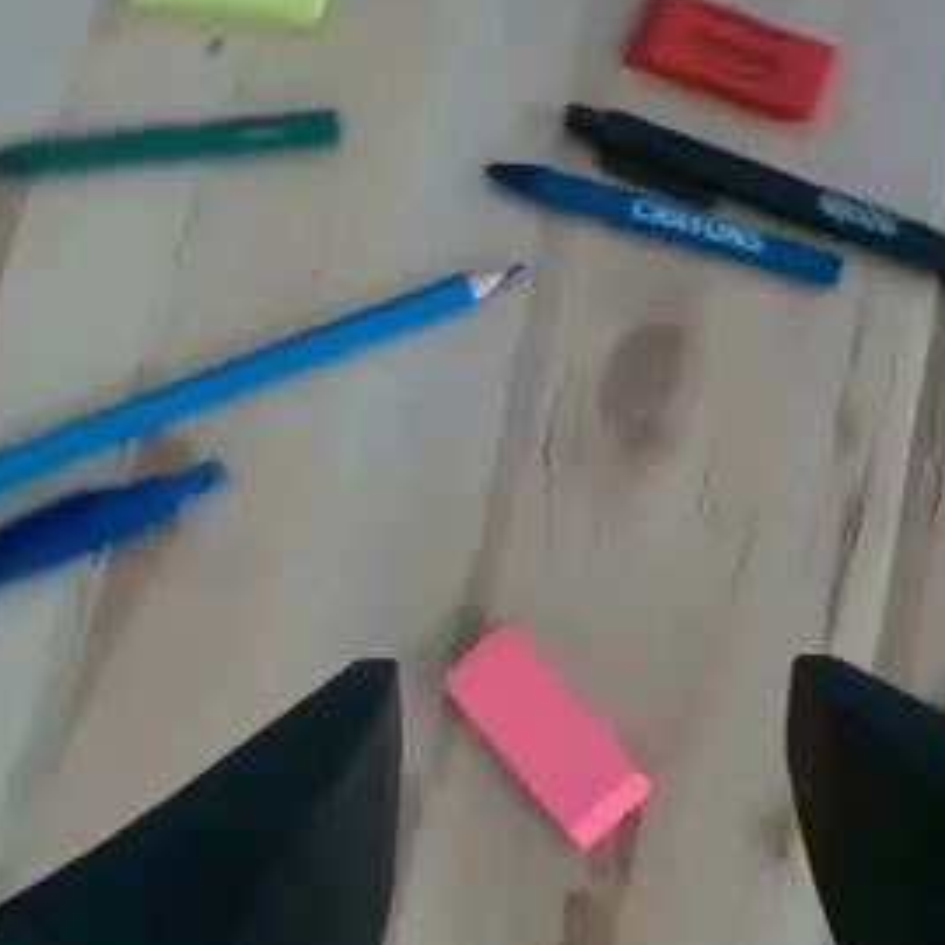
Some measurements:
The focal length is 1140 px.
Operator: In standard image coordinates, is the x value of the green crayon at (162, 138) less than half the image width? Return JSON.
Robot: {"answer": "yes"}
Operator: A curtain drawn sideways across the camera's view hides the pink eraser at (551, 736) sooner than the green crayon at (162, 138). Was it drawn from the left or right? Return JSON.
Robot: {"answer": "right"}
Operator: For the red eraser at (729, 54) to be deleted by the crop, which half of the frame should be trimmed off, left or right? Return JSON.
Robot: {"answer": "right"}
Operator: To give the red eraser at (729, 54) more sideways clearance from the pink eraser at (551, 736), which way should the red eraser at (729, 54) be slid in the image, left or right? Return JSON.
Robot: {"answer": "right"}
